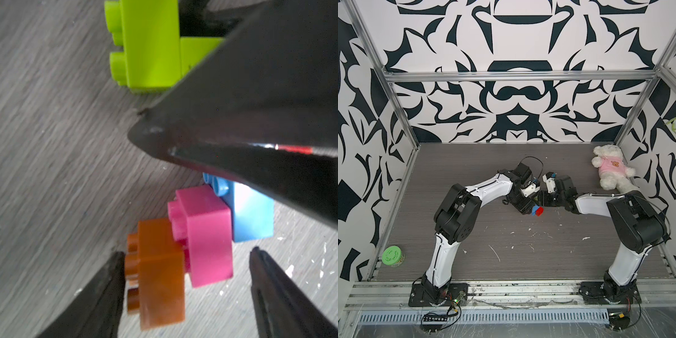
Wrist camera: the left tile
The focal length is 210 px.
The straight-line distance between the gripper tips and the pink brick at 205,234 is 24 millimeters.
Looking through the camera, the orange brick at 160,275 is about 81 millimeters away.
